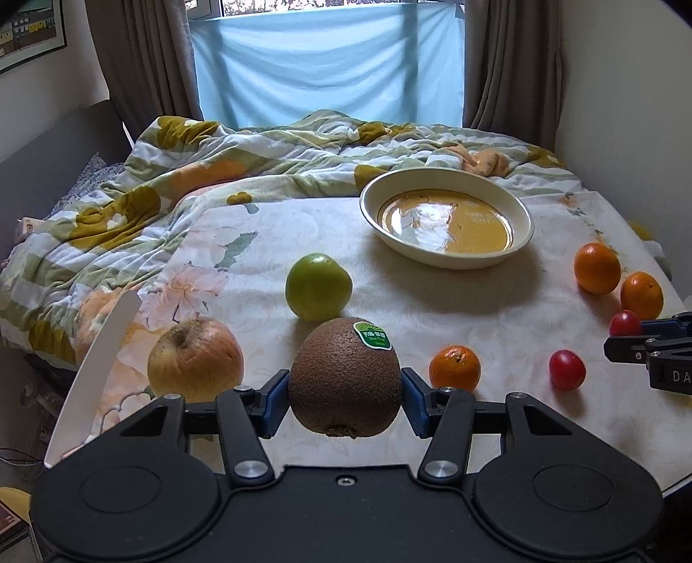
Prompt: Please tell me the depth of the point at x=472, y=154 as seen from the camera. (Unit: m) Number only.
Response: 0.960

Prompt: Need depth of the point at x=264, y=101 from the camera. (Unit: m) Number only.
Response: 1.319

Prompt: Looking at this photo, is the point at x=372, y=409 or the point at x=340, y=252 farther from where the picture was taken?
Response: point at x=340, y=252

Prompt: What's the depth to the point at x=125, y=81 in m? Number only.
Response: 0.981

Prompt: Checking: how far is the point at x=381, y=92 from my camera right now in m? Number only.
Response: 1.283

